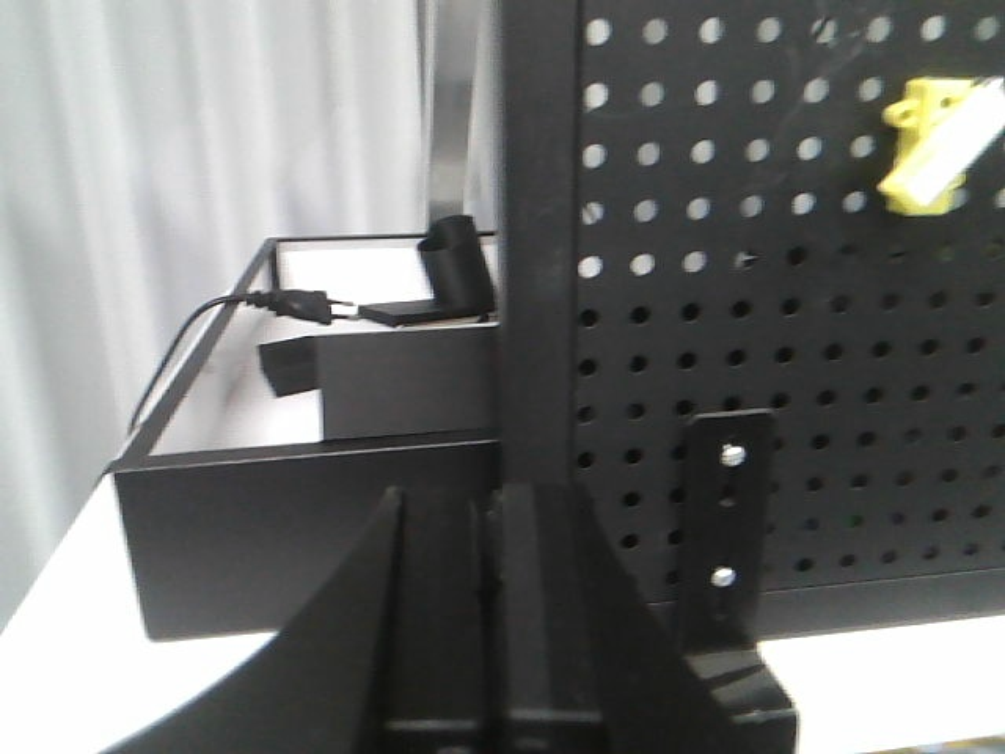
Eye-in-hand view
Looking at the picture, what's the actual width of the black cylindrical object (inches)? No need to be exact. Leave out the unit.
2
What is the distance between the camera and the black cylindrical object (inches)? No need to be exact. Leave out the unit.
24
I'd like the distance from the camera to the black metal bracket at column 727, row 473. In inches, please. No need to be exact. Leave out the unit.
10
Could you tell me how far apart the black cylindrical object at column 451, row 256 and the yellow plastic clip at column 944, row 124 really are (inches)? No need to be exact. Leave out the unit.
17
